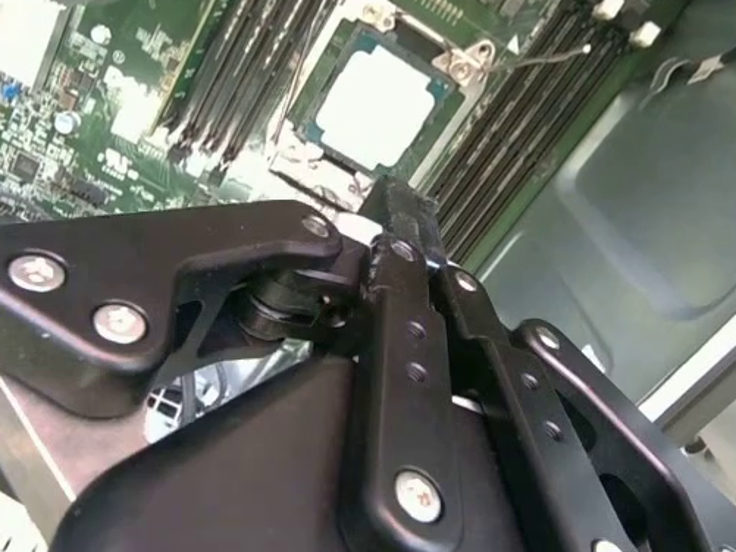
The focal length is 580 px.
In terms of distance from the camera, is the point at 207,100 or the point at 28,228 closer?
the point at 28,228

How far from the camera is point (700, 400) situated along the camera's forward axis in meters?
0.16

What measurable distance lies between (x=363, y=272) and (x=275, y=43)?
17.6cm

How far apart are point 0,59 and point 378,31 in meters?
0.17

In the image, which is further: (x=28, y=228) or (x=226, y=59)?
(x=226, y=59)

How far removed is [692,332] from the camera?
16.8cm

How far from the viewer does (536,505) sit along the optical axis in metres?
0.07

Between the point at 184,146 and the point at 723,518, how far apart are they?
0.782 feet

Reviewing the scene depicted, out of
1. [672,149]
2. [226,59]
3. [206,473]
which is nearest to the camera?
[206,473]

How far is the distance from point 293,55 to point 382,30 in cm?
4.2

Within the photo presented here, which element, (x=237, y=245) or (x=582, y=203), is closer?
(x=237, y=245)

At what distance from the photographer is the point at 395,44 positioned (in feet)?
0.82

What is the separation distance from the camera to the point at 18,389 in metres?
0.07

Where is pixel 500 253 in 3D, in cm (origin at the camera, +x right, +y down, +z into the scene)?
(6.8, -1.2, 29.9)

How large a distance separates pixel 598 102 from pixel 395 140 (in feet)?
0.32

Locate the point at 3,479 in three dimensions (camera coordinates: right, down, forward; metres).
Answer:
(-0.048, 0.027, 0.076)

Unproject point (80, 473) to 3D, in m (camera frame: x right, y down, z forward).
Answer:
(-0.031, 0.021, 0.062)

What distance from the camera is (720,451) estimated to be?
331mm

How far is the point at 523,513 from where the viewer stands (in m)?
0.08

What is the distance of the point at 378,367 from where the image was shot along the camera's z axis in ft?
0.27

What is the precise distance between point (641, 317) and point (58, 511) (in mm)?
178

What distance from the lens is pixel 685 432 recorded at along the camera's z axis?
0.528 ft

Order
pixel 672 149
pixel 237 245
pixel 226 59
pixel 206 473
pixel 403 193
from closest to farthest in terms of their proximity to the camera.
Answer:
pixel 206 473, pixel 237 245, pixel 403 193, pixel 672 149, pixel 226 59
